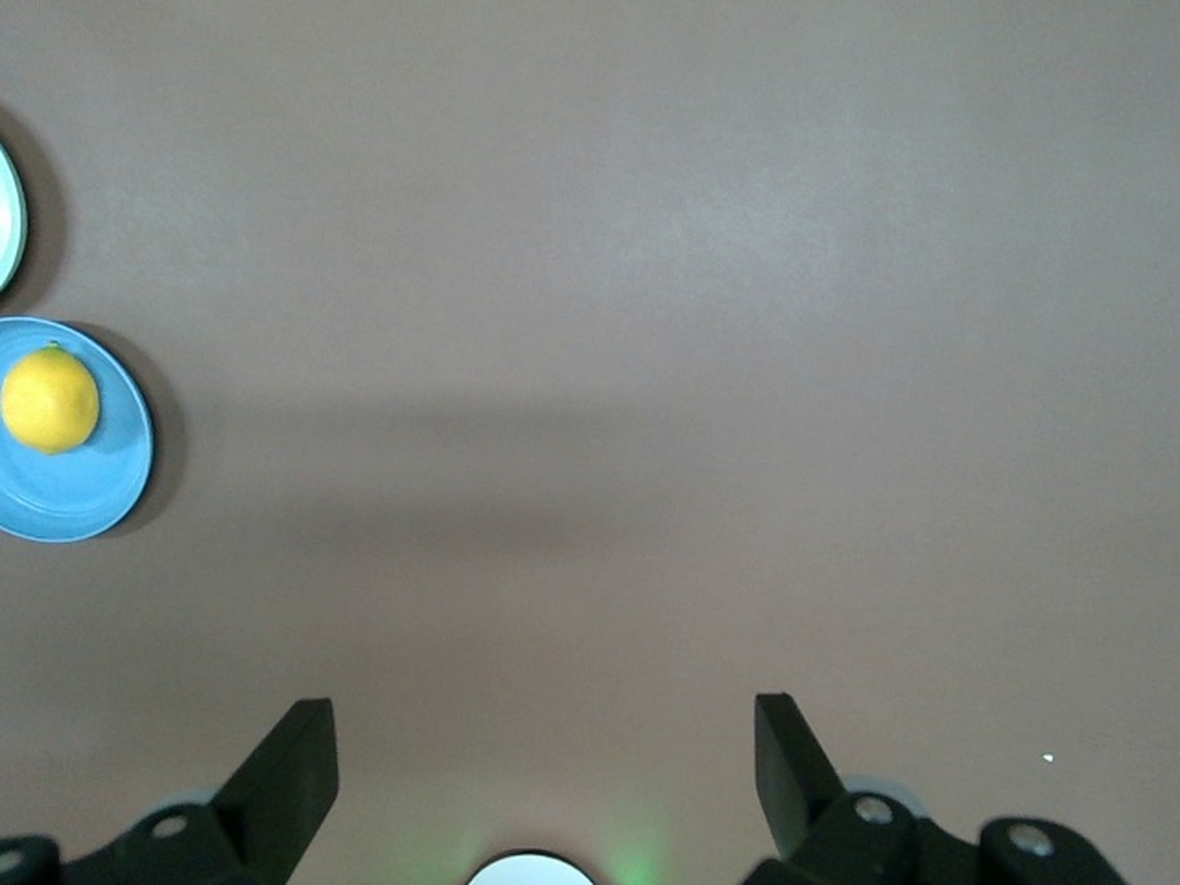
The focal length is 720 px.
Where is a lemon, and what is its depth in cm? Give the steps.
Location: (50, 391)
Opposite edges: (15, 437), (85, 367)
Size in the image = sqrt((85 - 15)^2 + (437 - 367)^2) = 99 px
Actual size ≈ 7.7 cm
Distance from the camera = focal length * actual size / size in the image = 720 * 7.7 / 99 = 56.0 cm
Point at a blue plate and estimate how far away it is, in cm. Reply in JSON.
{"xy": [67, 496], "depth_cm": 64.3}
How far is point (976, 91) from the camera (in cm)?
54.4
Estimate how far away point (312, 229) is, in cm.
59.5
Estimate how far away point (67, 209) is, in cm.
60.3
